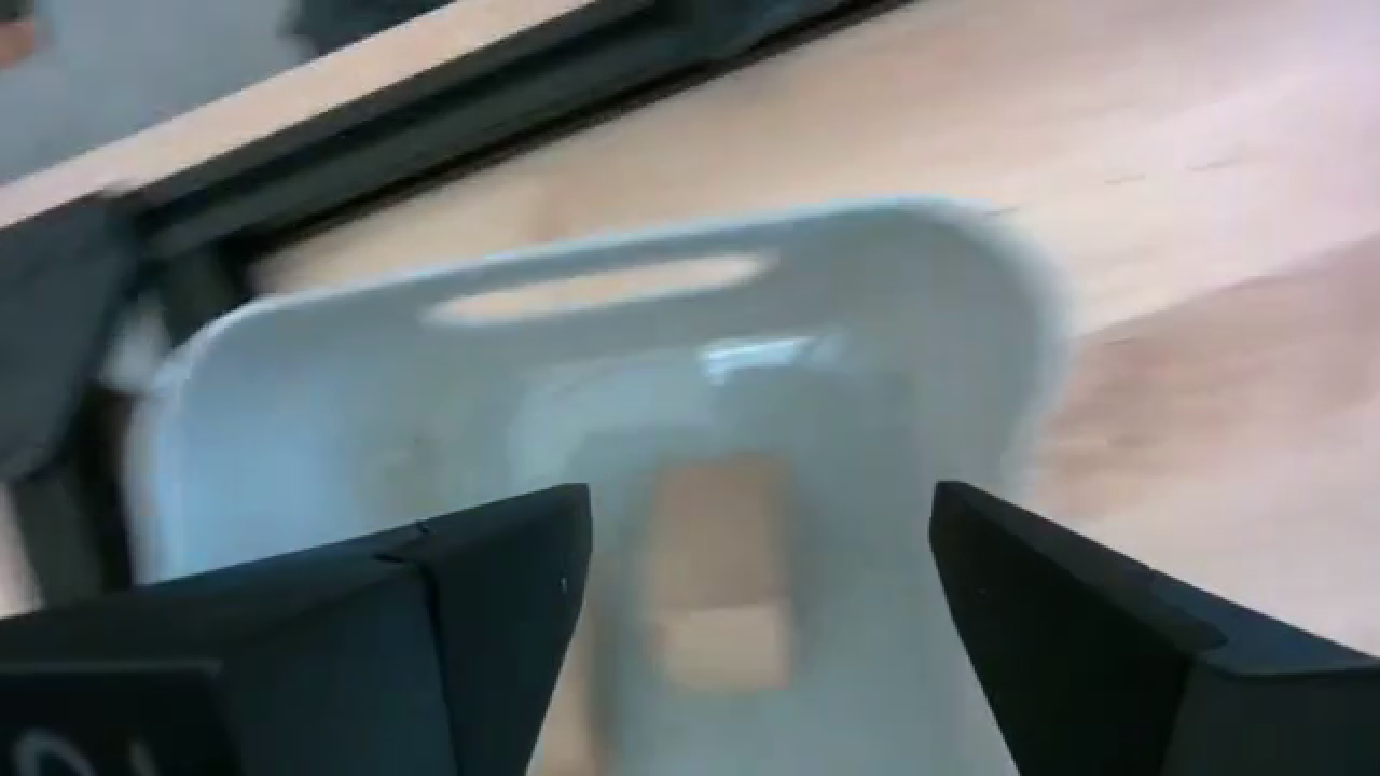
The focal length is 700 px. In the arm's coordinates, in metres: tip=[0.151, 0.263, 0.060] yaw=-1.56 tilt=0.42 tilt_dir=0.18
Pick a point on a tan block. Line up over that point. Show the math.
Tan block: pixel (723, 570)
Where the gripper would land: (758, 487)
Error right in the picture ≈ -0.009 m
Error up in the picture ≈ -0.021 m
Picture right, in the arm's axes = (cos(yaw), sin(yaw)) = (cos(-1.56), sin(-1.56)) = (0.011, -1.000)
Picture up, in the arm's axes = (-sin(yaw), cos(yaw)) = (1.000, 0.011)
Move = error right × picture right + error up × picture up = -0.009 × (0.011, -1.000) + (-0.021) × (1.000, 0.011) = (-0.021, 0.009) m
Target = tip + move = (0.151, 0.263) + (-0.021, 0.009) = (0.130, 0.272) m
Distance to move = √((-0.021)² + 0.009²) = 0.023 m
Lined up already (within 0.02 m)? 0.023 ≥ 0.02, so no
